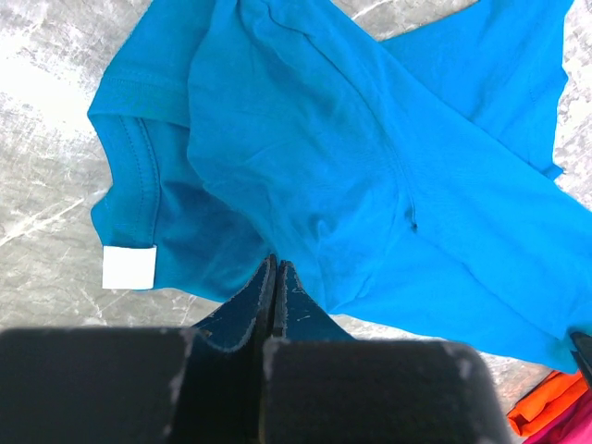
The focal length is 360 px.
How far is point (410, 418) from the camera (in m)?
0.029
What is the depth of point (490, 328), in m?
0.402
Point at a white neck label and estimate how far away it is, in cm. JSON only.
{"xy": [128, 268], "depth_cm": 18.0}
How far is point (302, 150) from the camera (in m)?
0.216
